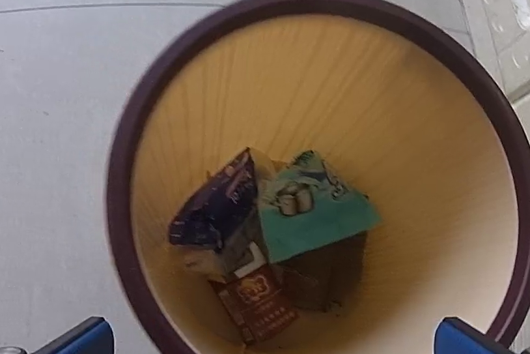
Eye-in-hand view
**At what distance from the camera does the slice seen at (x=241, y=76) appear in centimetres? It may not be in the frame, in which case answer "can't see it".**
can't see it

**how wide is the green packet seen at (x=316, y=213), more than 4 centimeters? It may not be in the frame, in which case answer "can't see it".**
yes

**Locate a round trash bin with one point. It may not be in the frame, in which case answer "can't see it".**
(x=523, y=190)

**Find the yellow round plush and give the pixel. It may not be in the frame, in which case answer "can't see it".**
can't see it

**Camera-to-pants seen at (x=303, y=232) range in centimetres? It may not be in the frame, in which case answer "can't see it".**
can't see it

